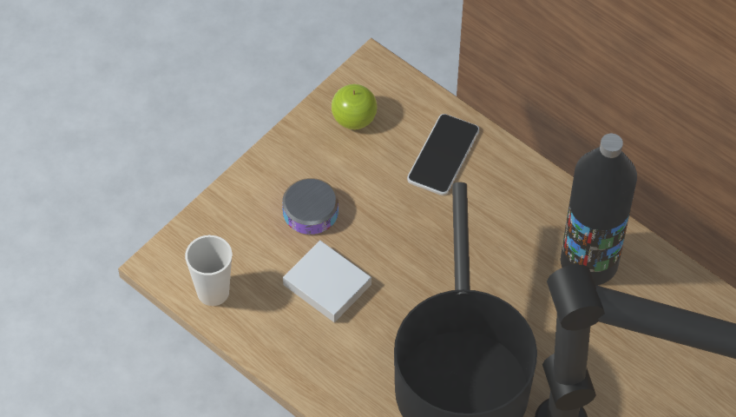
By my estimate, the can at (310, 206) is 3.0 m from the camera.
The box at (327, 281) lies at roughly 2.9 m from the camera.
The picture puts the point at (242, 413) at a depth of 3.5 m.
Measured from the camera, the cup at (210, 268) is 2.9 m away.
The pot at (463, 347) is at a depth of 2.9 m.
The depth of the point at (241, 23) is 4.0 m.
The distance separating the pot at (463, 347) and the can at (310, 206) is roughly 0.3 m.
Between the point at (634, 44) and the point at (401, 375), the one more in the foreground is the point at (401, 375).
